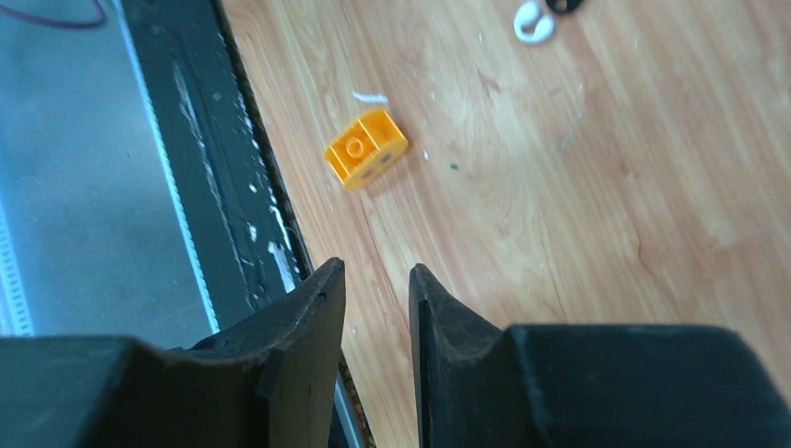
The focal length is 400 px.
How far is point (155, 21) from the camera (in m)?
0.44
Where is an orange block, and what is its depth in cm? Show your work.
Position in the image: (369, 147)
Edges: (336, 173), (395, 124)
Apparent size = sqrt((395 - 336)^2 + (173 - 124)^2) = 77 px
Physical size: about 6.2 cm
Distance from the camera = focal length * physical size / apparent size = 400 * 6.2 / 77 = 32.2 cm
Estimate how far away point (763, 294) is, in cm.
23.8
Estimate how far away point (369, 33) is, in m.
0.34
